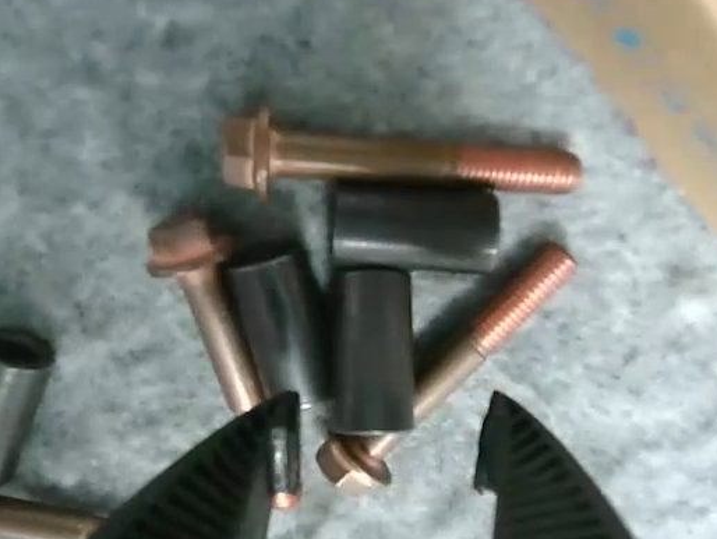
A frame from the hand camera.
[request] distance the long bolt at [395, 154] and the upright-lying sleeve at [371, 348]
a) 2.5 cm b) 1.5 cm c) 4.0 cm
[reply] c
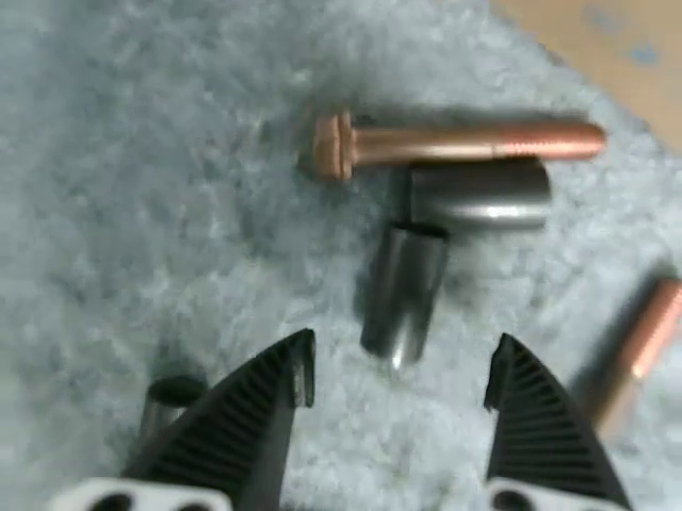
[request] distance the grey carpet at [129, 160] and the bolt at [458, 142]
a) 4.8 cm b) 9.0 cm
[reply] b
